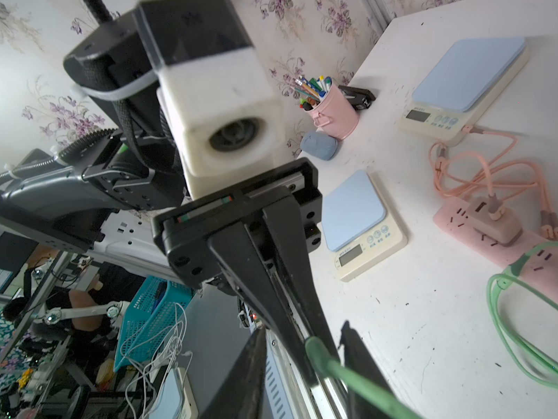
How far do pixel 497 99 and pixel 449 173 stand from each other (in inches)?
5.26

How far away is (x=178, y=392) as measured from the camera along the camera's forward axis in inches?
24.49

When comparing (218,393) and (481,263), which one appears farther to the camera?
(481,263)

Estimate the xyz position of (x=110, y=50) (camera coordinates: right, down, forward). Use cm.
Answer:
(-8.8, -7.8, 13.2)

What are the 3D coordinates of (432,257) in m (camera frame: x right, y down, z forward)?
(0.223, 0.064, 0.319)

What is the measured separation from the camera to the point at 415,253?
1.111 feet

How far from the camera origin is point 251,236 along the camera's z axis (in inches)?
4.96

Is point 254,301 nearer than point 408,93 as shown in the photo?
Yes

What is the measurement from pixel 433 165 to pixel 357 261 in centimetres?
19.5

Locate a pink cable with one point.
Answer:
(485, 170)

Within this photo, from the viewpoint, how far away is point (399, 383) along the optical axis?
28.8 cm

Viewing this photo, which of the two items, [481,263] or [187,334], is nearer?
[481,263]

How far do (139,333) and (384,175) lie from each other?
88.6 cm

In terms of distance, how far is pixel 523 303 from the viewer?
0.23 m

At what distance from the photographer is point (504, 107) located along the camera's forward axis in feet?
1.08

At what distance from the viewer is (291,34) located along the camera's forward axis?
667mm

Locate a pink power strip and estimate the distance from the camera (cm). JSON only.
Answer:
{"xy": [449, 217], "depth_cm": 30.1}

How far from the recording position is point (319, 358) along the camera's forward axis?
0.09m

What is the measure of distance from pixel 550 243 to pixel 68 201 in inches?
20.83
